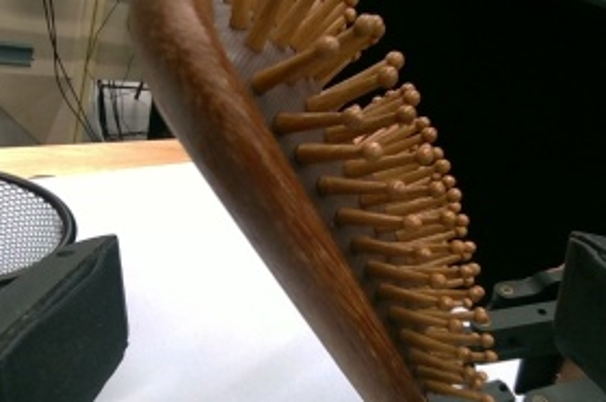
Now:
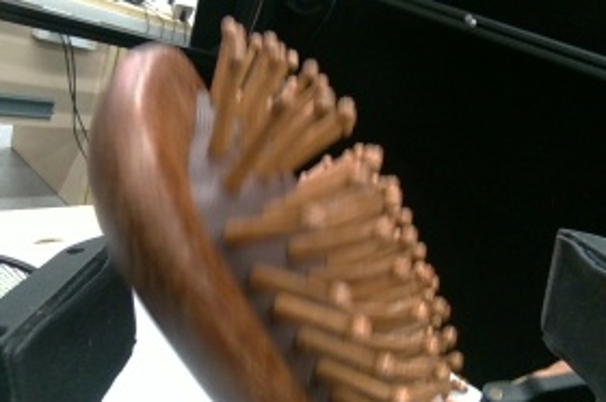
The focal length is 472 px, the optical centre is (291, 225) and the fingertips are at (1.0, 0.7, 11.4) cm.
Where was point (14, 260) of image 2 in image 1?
[10, 176]
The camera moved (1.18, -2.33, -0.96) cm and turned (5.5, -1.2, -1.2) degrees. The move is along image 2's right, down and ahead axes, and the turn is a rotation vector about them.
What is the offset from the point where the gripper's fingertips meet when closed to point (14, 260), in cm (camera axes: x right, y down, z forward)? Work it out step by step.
In image 1: (10, 176)
Lens distortion: small
Without the rotation = (10, 176) rotated by (-5.5, 1.2, 1.2) degrees = (25, 216)
Parallax in y = 216 - 260 = -44 px
Pixels from centre = 216 - 225 = -9 px
Depth = (focal length * move down - pixels from centre * move ahead) / parallax = (472 * (-2.33) - (-9) * (-0.96)) / (-44) = (-1099.76 - 8.64) / (-44) = -1108.4 / (-44) = 25.2 cm
Right of the camera = (x - centre x) * depth / focal length = (14 - 291) * 25.2 / 472 = -14.8 cm
Down from the camera = (y - centre y) * depth / focal length = (260 - 225) * 25.2 / 472 = 1.9 cm
From the fingertips = (right, down, depth) - fingertips = (-14.8, 1.9, 25.2) - (1.0, 0.7, 11.4) = (-15.8, 1.2, 13.8) cm
If I closed now, would that point be between the fingertips? no
